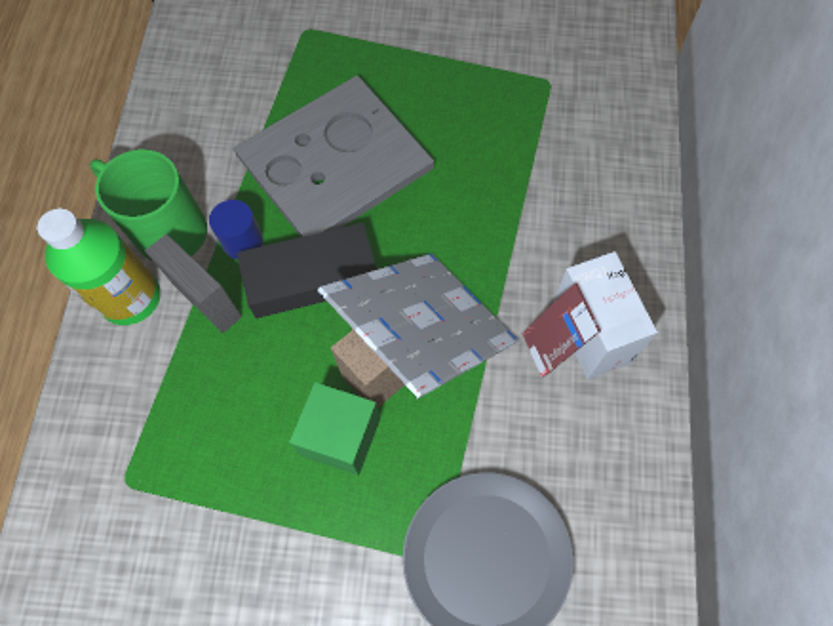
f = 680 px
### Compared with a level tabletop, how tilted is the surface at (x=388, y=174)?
1 degree

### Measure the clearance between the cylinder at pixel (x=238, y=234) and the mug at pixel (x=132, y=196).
1.9 cm

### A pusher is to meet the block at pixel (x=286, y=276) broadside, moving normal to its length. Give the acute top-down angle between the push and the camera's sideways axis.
78 degrees

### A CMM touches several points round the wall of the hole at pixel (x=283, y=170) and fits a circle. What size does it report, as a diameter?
3.7 cm

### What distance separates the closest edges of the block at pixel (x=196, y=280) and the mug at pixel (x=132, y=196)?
1.6 cm

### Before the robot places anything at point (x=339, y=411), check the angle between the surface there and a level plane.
0 degrees

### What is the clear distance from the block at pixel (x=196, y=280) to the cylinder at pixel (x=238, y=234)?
3.5 cm

